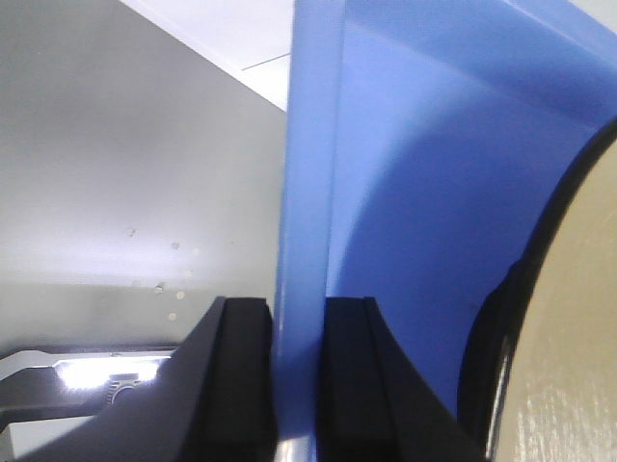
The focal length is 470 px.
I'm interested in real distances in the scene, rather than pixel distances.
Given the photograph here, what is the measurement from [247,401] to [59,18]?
1069mm

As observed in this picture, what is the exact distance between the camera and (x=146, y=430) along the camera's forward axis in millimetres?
65

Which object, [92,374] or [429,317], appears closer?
[429,317]

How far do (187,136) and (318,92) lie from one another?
105.2 centimetres

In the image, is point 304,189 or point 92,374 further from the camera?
point 92,374

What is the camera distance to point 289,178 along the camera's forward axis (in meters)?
0.107

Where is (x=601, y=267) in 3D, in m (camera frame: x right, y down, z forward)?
(0.112, 0.020, 0.177)

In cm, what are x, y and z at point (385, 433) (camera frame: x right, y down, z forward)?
(1.2, 3.2, 6.8)

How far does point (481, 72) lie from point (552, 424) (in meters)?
0.129

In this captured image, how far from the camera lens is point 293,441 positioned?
0.315 feet

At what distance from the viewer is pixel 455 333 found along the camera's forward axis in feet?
0.646

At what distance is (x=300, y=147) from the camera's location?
0.108m

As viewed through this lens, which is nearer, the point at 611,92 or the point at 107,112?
the point at 611,92

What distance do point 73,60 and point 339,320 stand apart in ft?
3.427

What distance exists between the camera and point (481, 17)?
15.9 cm

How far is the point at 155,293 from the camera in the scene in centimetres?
111.4

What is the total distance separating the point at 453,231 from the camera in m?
0.195

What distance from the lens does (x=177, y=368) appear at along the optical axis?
82 millimetres

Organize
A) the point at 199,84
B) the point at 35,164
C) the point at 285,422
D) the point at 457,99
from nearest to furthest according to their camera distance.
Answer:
the point at 285,422, the point at 457,99, the point at 35,164, the point at 199,84

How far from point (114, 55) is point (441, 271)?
0.998 meters

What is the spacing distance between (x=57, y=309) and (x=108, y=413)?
106.6cm

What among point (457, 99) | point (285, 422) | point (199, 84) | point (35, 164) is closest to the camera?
point (285, 422)

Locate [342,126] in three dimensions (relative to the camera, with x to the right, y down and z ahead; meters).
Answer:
(0.017, -0.032, 0.178)
